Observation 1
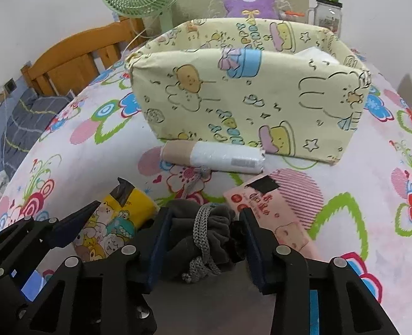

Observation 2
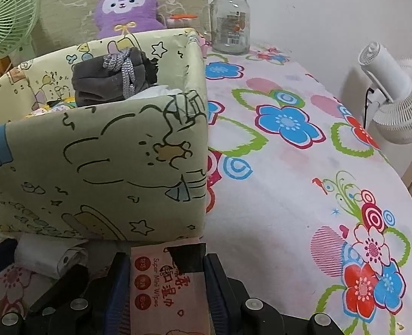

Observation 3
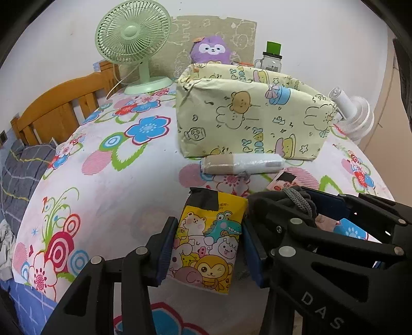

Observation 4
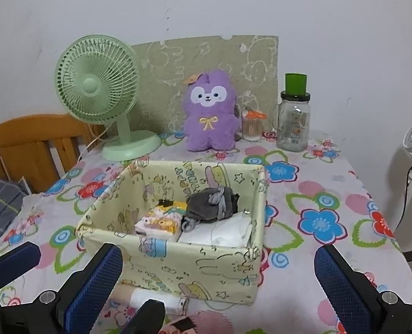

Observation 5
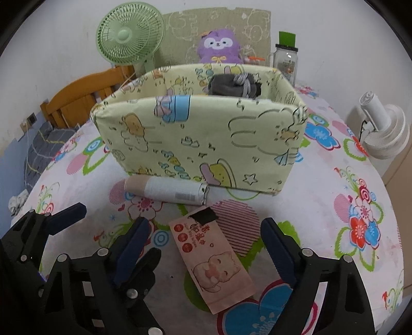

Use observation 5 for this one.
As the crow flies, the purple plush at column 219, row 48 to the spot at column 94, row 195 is 489 millimeters.
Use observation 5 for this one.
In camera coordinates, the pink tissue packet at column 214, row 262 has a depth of 109 millimeters.
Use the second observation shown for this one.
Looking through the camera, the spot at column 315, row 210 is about 161 millimeters away.
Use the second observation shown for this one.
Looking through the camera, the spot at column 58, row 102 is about 165 millimeters away.
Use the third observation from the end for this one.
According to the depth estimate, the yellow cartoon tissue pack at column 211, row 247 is 96 millimeters from the camera.
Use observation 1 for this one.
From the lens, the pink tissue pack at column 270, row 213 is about 132 millimeters away.
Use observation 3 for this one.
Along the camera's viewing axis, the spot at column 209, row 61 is 408 millimeters out.
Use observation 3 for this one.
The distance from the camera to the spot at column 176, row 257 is 92 millimeters.
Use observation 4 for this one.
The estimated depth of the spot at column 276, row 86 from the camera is 622 millimeters.
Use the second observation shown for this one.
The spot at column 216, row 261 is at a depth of 105 millimeters.
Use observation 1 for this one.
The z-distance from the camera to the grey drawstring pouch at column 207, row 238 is 93 millimeters.
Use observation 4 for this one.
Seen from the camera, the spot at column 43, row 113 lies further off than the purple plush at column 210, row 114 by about 190 millimeters.
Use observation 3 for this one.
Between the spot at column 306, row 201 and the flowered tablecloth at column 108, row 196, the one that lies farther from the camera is the flowered tablecloth at column 108, row 196.
